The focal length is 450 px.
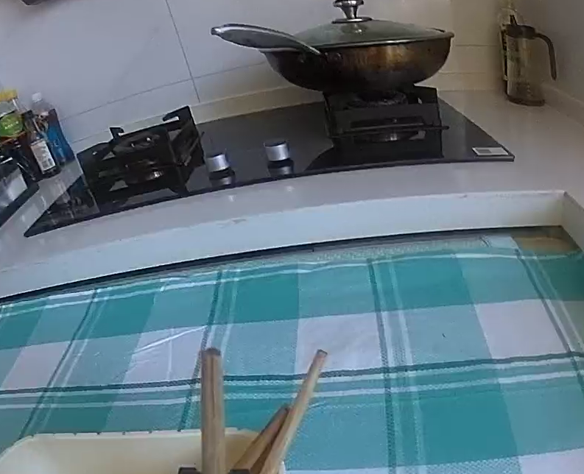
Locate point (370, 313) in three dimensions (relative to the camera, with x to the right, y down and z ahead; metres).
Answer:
(0.076, 0.071, 0.429)

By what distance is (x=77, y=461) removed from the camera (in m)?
0.193

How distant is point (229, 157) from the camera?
724 mm

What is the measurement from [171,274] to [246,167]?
8.04 inches

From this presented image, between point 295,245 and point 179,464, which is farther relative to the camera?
point 295,245

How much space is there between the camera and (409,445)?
296mm

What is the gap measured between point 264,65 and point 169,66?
0.707 ft

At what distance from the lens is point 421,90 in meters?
0.701

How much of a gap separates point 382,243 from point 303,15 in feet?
2.119

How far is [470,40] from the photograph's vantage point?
93.6 cm

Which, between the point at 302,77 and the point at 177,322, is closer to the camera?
the point at 177,322

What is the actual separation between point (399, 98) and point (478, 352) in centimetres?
45.6

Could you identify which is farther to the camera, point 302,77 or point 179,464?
point 302,77

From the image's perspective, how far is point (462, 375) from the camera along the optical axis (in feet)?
1.132

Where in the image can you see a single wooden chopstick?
[213, 411]

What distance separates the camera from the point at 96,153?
752 mm

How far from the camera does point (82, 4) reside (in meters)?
0.890

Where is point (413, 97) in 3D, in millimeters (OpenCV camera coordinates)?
(201, -235, 701)
